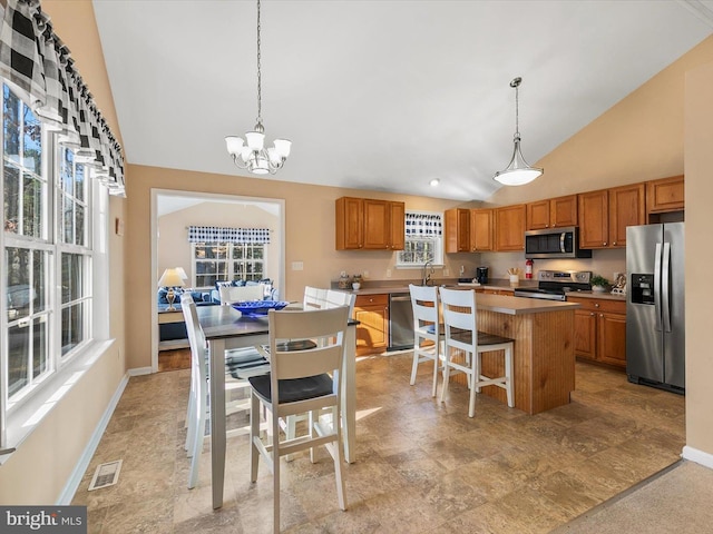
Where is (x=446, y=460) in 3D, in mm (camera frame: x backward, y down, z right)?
(-2184, 1223, 567)

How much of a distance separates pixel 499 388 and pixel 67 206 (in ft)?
11.9

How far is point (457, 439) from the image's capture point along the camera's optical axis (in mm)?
2434

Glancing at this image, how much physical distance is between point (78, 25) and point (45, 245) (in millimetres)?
1420

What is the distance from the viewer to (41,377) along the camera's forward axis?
178 centimetres

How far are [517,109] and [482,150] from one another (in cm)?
74

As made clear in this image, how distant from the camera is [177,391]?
133 inches

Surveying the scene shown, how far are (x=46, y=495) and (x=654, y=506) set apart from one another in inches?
115

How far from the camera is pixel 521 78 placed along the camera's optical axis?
3730 millimetres

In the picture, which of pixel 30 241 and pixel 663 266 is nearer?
pixel 30 241

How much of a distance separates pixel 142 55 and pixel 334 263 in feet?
10.2

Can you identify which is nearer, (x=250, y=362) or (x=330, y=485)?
(x=330, y=485)

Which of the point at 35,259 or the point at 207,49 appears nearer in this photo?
the point at 35,259

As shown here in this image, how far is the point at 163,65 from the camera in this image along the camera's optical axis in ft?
9.63

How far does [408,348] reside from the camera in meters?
4.95

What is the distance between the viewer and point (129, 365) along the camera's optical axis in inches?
151

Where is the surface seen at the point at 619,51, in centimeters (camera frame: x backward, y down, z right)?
(-363, -227, 277)

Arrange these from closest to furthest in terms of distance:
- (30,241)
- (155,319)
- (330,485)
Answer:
(30,241)
(330,485)
(155,319)

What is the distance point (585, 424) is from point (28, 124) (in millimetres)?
3934

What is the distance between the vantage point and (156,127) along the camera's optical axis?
354 cm

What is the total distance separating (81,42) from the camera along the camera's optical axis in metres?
2.20

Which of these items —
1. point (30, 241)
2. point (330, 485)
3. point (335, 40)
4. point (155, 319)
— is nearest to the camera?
point (30, 241)

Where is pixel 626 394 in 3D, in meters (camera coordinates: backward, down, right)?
(-3.25, 1.20, 2.54)
